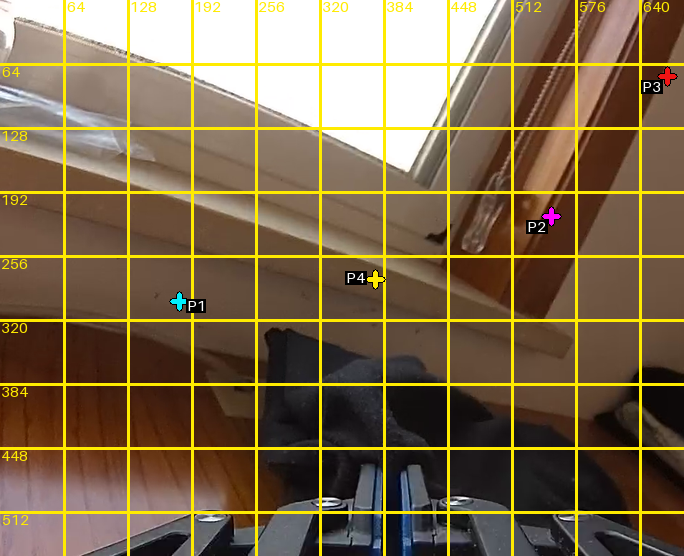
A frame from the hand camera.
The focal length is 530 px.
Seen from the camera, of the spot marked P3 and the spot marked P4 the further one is the spot marked P3.
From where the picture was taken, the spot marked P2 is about 52.1 cm away.
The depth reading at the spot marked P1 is 38.4 cm.
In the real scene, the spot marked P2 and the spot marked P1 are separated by 37.1 cm, point to point.
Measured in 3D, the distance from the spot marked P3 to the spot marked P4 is 47.2 cm.
